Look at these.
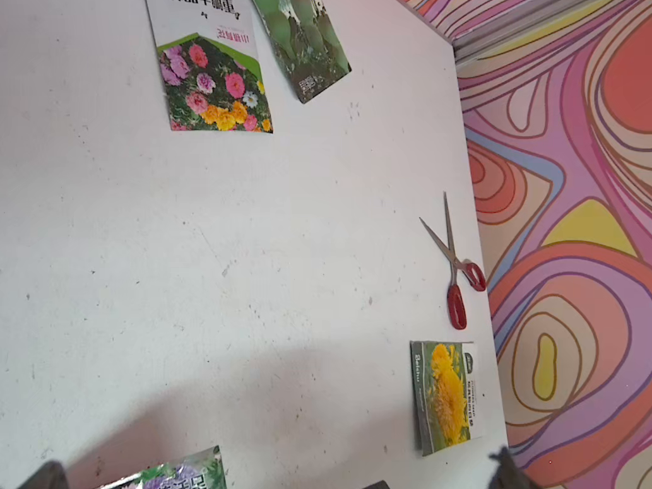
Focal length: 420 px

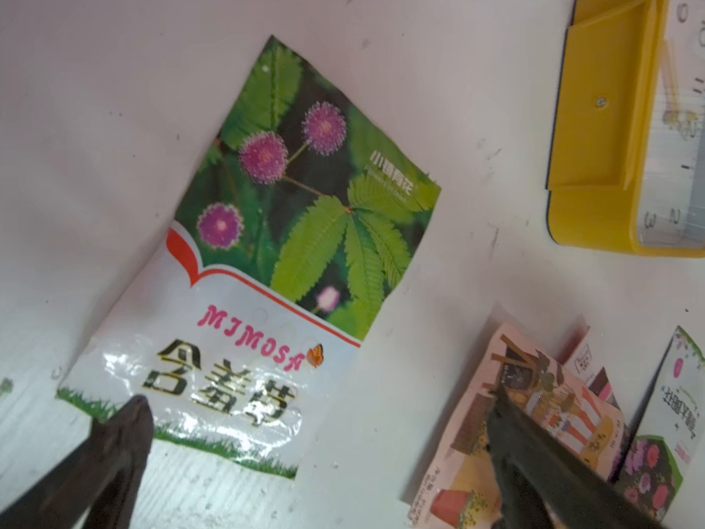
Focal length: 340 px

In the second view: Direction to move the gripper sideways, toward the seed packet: left.
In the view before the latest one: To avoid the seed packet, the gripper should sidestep right.
